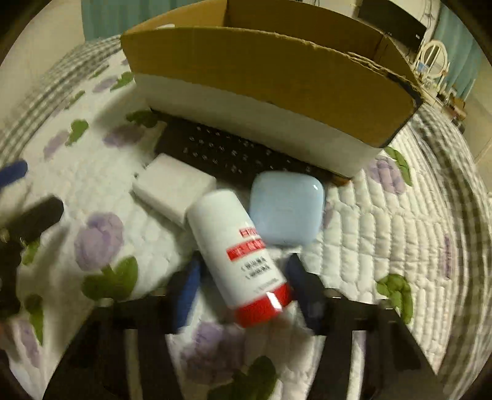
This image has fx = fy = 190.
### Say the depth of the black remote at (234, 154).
14.0cm

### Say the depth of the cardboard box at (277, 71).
8.1cm

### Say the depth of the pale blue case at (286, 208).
11.7cm

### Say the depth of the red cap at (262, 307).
8.1cm

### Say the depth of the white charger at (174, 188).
12.2cm

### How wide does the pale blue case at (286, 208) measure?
5.0cm

